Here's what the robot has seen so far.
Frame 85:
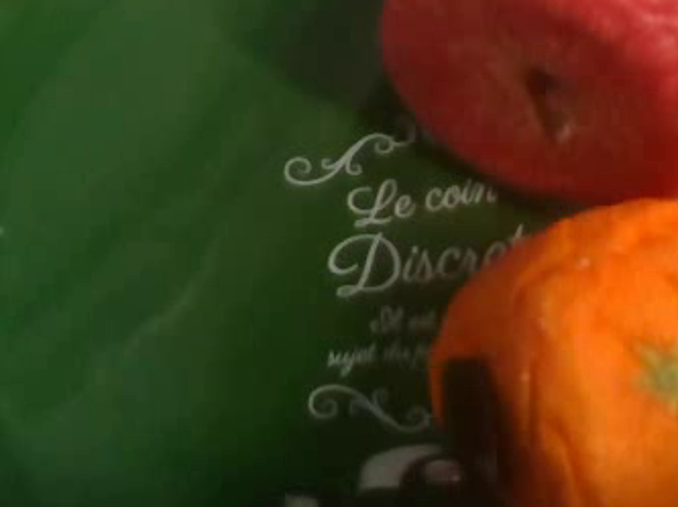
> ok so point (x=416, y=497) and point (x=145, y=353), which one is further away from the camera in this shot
point (x=145, y=353)
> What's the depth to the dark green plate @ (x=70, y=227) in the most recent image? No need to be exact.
23 cm
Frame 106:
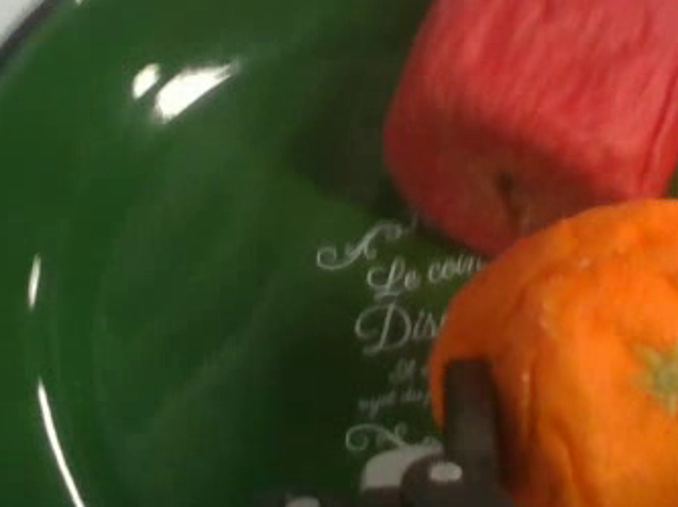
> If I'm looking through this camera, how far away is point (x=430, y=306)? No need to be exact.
30 cm
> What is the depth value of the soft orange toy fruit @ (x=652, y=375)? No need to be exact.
16 cm
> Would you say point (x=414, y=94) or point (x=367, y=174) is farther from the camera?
point (x=367, y=174)
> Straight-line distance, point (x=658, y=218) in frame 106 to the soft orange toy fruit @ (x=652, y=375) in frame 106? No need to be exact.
3 cm
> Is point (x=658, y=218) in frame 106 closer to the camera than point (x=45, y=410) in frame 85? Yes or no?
yes
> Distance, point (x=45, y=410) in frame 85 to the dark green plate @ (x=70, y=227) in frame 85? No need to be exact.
3 cm
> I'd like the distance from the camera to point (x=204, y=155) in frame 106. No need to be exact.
31 cm
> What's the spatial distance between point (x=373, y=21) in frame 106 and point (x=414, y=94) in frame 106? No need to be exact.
6 cm
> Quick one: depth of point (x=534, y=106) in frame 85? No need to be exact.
21 cm
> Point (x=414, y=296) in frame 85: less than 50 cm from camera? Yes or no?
yes
